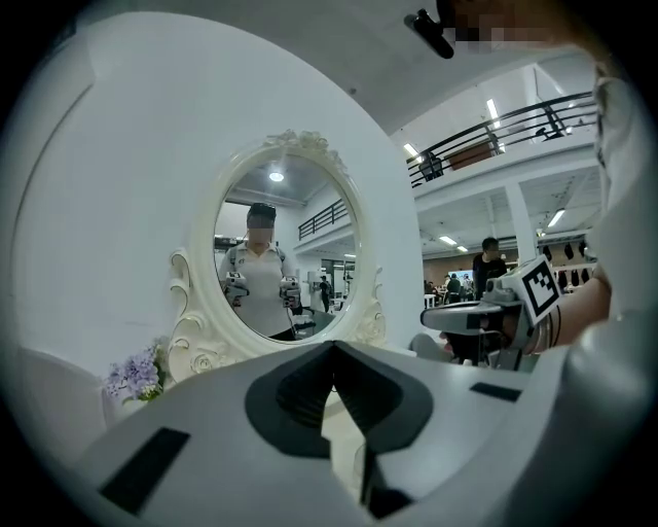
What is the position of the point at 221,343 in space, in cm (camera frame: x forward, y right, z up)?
(26.0, -22.2, -16.3)

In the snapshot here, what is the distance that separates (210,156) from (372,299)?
0.630 m

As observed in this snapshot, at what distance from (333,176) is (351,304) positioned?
440mm

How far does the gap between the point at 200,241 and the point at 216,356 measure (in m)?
0.235

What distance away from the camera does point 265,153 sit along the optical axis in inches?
13.62

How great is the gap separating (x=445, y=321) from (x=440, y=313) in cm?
1.3

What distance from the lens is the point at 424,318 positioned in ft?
0.624

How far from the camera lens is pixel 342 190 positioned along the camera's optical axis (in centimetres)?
52.6

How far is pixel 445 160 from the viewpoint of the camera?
232.7 cm

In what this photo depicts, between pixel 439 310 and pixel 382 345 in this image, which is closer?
pixel 439 310

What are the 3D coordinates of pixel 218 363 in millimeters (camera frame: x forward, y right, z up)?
(245, -228, -205)

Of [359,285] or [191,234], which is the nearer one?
[191,234]

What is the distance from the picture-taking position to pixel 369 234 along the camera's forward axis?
1.835 feet

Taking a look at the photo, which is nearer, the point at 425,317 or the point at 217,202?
the point at 425,317

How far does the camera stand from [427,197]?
99.16 inches

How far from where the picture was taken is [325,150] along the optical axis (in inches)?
17.82

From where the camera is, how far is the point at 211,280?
26.6 cm

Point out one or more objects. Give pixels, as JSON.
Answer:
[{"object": "oval mirror", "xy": [283, 248]}]
